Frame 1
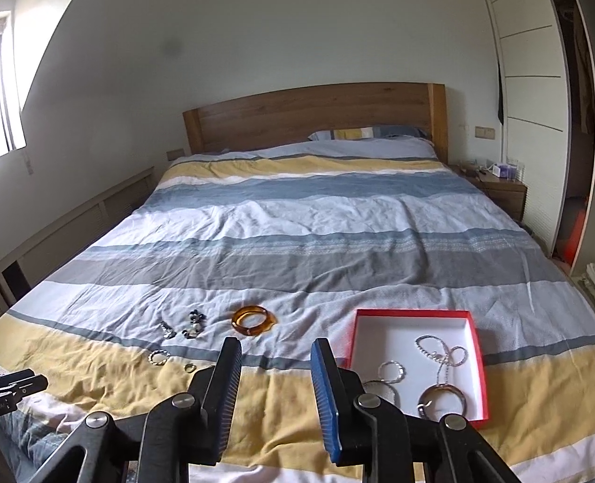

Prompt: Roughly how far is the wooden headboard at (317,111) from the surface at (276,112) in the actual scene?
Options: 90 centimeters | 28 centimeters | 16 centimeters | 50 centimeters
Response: 28 centimeters

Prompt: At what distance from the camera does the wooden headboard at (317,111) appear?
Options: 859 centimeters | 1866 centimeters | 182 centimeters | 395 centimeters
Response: 182 centimeters

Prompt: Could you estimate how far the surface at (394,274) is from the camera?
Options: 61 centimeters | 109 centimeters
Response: 61 centimeters

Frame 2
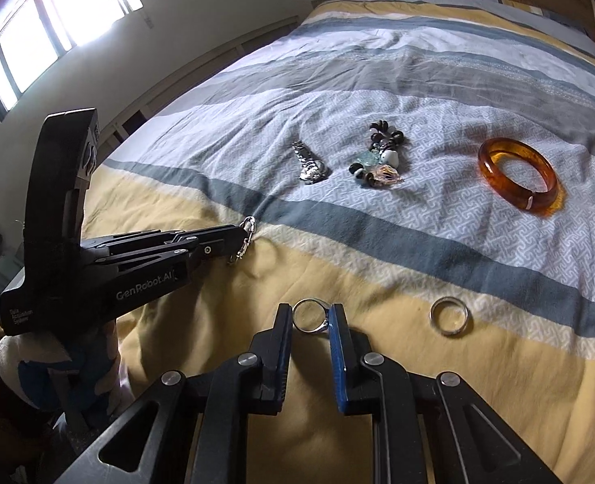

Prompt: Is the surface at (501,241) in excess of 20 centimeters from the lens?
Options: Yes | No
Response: No

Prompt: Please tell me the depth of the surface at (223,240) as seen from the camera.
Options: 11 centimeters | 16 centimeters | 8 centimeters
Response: 16 centimeters

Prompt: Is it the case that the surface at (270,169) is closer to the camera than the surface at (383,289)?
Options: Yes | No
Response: No

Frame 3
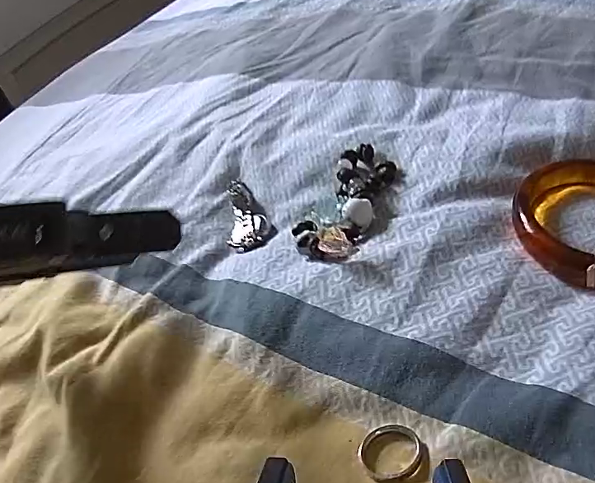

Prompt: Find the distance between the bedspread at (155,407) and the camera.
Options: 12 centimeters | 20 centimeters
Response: 20 centimeters

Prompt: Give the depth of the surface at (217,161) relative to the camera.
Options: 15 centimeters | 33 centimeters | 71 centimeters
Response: 33 centimeters

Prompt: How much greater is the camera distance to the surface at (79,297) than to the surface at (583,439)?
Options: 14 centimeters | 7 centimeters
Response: 14 centimeters

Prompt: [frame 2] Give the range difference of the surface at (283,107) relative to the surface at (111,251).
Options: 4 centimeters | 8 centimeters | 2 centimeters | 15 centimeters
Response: 15 centimeters

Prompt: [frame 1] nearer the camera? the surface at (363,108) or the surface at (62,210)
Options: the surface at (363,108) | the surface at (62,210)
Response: the surface at (62,210)

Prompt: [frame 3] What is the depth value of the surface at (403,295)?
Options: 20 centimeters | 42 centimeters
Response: 20 centimeters

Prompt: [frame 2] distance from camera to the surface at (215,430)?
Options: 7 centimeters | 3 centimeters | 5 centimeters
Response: 5 centimeters

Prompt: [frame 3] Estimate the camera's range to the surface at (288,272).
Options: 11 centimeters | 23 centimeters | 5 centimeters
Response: 23 centimeters

